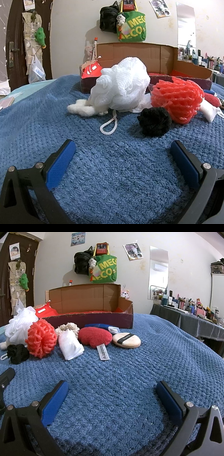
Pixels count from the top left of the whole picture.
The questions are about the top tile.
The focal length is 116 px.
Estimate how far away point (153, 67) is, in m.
0.476
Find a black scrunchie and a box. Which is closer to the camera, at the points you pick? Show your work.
Black scrunchie: at (154, 121), depth ≈ 11.8 cm
Box: at (157, 57), depth ≈ 45.7 cm
Compare the depths: 11.8 < 45.7
Answer: black scrunchie
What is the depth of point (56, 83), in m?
0.361
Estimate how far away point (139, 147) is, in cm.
10.9
